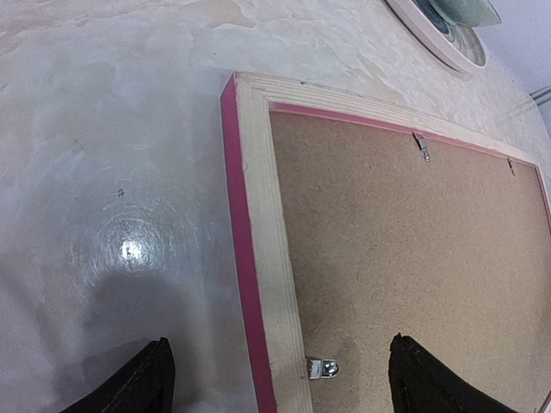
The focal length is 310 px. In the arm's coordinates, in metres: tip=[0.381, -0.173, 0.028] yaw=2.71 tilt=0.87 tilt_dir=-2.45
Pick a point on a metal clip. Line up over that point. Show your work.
Metal clip: pixel (424, 146)
Going straight down, the gripper lands at: (275, 356)
Gap right in the image ≈ 0.109 m
Gap up in the image ≈ 0.107 m
Image right, in the arm's axes = (cos(yaw), sin(yaw)) = (cos(2.71), sin(2.71)) = (-0.908, 0.418)
Image up, in the arm's axes = (-sin(yaw), cos(yaw)) = (-0.418, -0.908)
Move = gap right × image right + gap up × image up = 0.109 × (-0.908, 0.418) + 0.107 × (-0.418, -0.908) = (-0.144, -0.052) m
Target = tip + move = (0.381, -0.173) + (-0.144, -0.052) = (0.237, -0.225) m
Length of the move = √((-0.144)² + (-0.052)²) = 0.153 m
Lined up to begin with (within 0.02 m)? 0.153 ≥ 0.02, so no
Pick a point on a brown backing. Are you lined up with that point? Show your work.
Brown backing: pixel (431, 251)
Going straight down, the gripper lands at: (275, 356)
Gap right in the image ≈ 0.100 m
Gap up in the image ≈ 0.041 m
Image right, in the arm's axes = (cos(yaw), sin(yaw)) = (cos(2.71), sin(2.71)) = (-0.908, 0.418)
Image up, in the arm's axes = (-sin(yaw), cos(yaw)) = (-0.418, -0.908)
Move = gap right × image right + gap up × image up = 0.100 × (-0.908, 0.418) + 0.041 × (-0.418, -0.908) = (-0.108, 0.005) m
Target = tip + move = (0.381, -0.173) + (-0.108, 0.005) = (0.273, -0.168) m
Length of the move = √((-0.108)² + 0.005²) = 0.108 m
Lined up (within 0.02 m)? 0.108 ≥ 0.02, so no
